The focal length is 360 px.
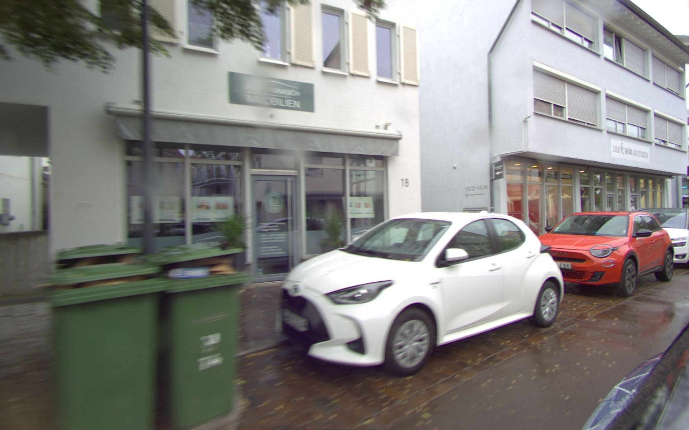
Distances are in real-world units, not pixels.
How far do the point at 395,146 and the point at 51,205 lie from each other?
6.66m

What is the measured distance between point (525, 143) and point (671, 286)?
5.00 meters

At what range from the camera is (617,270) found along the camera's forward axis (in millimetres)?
6251

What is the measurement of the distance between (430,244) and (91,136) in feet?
19.1

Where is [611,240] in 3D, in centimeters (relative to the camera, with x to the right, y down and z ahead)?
(494, 51, 648)

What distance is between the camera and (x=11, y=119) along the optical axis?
6.43m

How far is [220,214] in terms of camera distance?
275 inches

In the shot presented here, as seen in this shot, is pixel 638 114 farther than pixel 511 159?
Yes

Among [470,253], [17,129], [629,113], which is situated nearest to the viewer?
[470,253]

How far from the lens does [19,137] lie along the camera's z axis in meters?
7.73

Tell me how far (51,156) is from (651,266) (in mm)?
11177

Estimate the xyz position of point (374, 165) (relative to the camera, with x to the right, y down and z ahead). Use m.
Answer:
(0.83, -1.04, 8.45)

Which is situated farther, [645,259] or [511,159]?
[511,159]

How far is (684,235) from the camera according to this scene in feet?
31.1

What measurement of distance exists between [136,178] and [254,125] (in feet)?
30.4

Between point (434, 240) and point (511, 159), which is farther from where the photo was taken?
point (511, 159)

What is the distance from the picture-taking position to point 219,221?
644 centimetres

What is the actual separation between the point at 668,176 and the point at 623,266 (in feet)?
61.3

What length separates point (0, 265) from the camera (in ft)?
37.6

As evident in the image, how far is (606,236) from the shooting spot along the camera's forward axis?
21.9 ft

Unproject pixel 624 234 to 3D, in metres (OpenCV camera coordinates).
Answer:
(5.34, 0.43, 6.70)

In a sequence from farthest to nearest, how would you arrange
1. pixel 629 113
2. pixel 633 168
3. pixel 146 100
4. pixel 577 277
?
1. pixel 633 168
2. pixel 629 113
3. pixel 577 277
4. pixel 146 100

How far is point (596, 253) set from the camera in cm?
637
